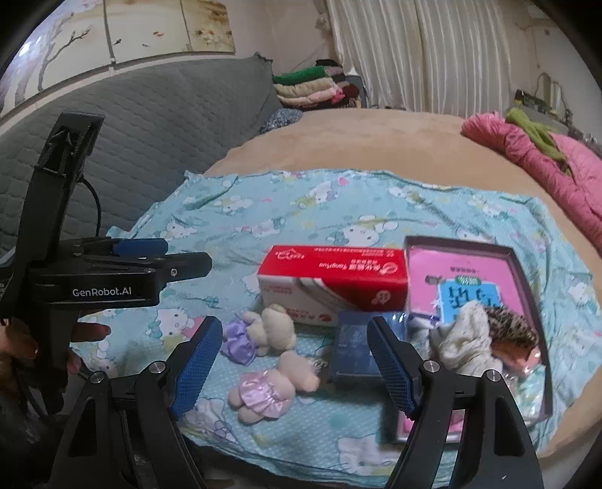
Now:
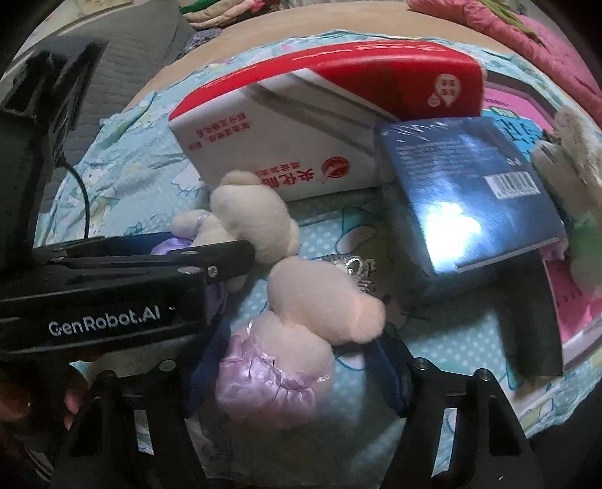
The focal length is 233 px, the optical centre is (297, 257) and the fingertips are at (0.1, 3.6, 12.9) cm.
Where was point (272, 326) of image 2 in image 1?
[275, 374]
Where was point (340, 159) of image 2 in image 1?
[327, 315]
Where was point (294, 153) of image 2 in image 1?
[307, 308]
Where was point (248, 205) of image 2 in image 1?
[276, 321]
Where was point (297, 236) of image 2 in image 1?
[294, 342]
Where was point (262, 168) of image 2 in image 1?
[292, 308]
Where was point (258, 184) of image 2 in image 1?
[285, 314]
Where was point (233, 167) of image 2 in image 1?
[277, 303]
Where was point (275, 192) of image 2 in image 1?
[292, 320]
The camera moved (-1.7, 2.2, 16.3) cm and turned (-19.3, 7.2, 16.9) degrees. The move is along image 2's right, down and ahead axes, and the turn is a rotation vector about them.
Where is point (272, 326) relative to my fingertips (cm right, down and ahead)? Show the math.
Match in image 1: (275, 374)
Lens distortion: too large to triangulate
Estimated depth ≈ 9.5 cm
Right of the camera = (x - centre x) * depth / focal length = (272 - 297) * 9.5 / 233 = -1.0 cm
Down from the camera = (y - centre y) * depth / focal length = (326 - 257) * 9.5 / 233 = 2.8 cm
Offset = (right, down, depth) - fingertips = (-1.0, 2.8, 9.5) - (0.1, 3.6, 12.9) = (-1.1, -0.8, -3.4) cm
Between the fingers? maybe
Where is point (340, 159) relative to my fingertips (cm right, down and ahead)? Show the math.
Match in image 1: (327, 315)
Lens distortion: too large to triangulate
Estimated depth ≈ 11.8 cm
Right of the camera ≈ 2.4 cm
Down from the camera ≈ -5.4 cm
Offset = (right, down, depth) - fingertips = (2.4, -5.4, 11.8) - (0.1, 3.6, 12.9) = (2.3, -9.0, -1.1) cm
Between the fingers? no
